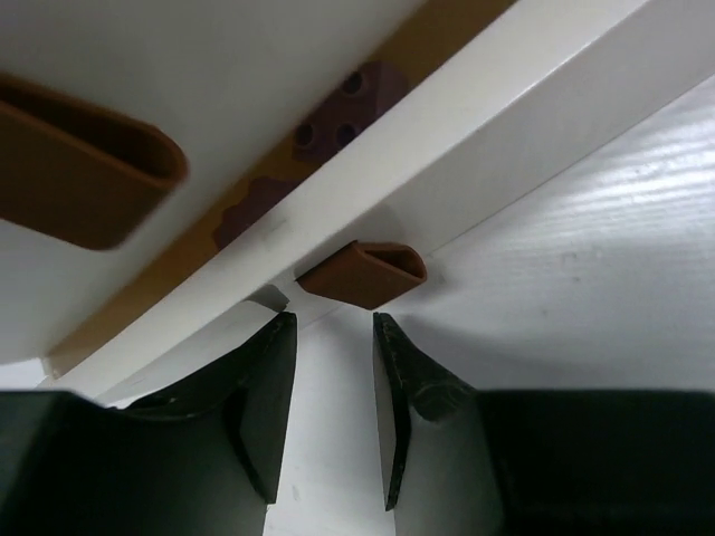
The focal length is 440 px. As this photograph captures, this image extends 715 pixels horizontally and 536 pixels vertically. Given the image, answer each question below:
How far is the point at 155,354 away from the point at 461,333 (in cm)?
9.9

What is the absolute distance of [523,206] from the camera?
141 mm

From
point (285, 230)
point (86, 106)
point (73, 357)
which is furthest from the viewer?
point (73, 357)

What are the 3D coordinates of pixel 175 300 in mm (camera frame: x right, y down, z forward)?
(-48, 8, 121)

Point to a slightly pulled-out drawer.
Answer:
(468, 145)

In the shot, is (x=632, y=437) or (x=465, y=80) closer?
(x=632, y=437)

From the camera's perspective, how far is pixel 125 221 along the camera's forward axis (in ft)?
0.228

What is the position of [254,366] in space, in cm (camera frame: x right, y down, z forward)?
(-2.0, 2.0, 9.3)

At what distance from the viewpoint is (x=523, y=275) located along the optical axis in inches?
5.59

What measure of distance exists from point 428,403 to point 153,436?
4.3 cm

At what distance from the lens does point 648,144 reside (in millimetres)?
123

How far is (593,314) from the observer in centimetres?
13.2

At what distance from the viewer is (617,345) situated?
0.129 metres

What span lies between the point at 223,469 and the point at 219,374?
1.02 inches

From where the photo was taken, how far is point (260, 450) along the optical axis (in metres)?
0.091

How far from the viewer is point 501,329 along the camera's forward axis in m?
0.147

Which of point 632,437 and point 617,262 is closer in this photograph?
point 632,437
